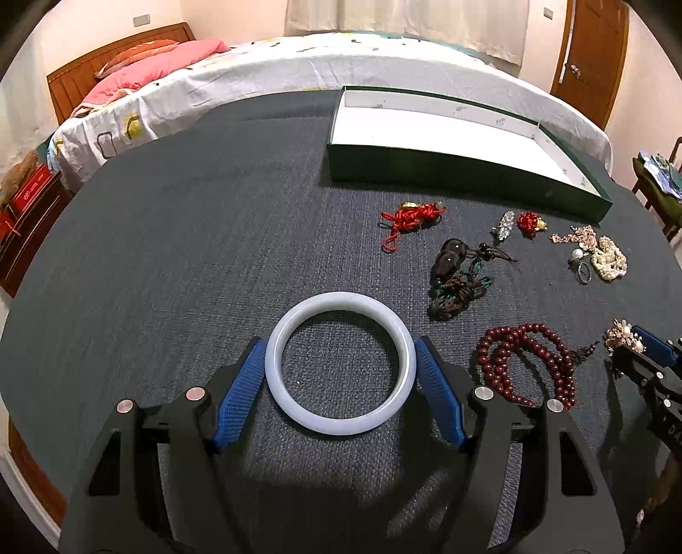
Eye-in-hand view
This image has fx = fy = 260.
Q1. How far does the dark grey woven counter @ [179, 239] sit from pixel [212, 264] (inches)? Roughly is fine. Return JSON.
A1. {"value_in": 2}

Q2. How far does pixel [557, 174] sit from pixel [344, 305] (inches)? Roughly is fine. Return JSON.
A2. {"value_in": 14}

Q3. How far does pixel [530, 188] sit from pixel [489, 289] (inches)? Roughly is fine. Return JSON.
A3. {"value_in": 5}

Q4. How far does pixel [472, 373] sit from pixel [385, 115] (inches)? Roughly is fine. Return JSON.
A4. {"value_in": 13}

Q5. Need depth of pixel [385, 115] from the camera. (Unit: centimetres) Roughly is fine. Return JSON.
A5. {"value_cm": 30}

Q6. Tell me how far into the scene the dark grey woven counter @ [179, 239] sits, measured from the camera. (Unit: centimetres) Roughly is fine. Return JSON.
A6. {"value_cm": 18}

